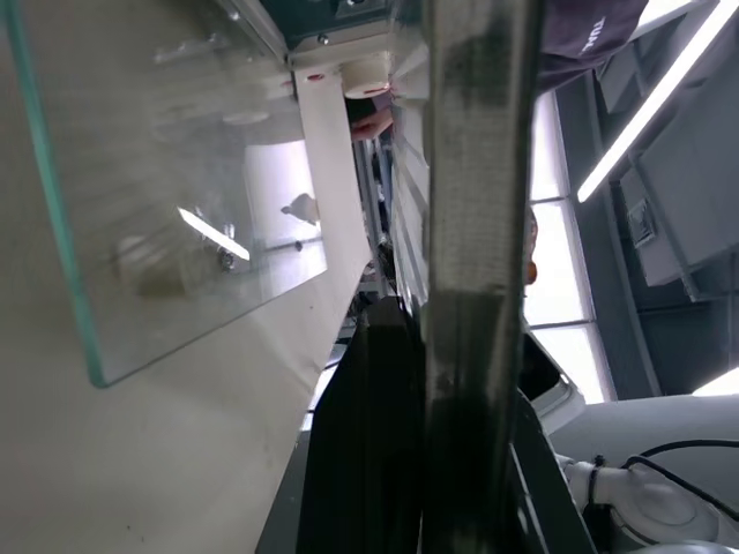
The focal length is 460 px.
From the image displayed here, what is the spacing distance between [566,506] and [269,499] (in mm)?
205

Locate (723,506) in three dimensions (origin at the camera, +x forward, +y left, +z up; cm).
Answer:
(32.2, -25.4, -16.3)

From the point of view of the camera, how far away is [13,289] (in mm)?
113

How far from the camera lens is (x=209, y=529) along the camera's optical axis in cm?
18.0

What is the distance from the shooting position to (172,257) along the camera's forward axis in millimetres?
171

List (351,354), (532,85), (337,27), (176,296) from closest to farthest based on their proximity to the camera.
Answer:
(532,85), (351,354), (176,296), (337,27)

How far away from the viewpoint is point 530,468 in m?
0.062

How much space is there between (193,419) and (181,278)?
5.5cm

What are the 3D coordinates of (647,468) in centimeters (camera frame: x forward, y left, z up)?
(35.8, -22.1, -15.1)

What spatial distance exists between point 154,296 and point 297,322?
13.6 centimetres

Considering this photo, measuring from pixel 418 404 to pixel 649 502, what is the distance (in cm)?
36.4

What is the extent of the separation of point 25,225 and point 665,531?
1.319 ft

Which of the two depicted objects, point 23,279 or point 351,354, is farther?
point 23,279

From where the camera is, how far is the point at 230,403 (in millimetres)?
204

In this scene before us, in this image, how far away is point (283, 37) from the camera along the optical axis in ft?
1.019

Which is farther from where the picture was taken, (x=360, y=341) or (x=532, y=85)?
(x=360, y=341)

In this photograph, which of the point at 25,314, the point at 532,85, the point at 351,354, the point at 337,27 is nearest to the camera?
the point at 532,85

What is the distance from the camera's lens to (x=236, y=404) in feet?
0.682

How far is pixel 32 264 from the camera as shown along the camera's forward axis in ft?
0.383

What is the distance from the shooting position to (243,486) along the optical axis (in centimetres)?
20.7

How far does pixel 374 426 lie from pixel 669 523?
0.364 meters

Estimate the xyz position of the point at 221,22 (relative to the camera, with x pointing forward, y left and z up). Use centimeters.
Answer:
(22.5, 7.4, 12.9)

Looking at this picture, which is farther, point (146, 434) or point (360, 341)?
point (146, 434)
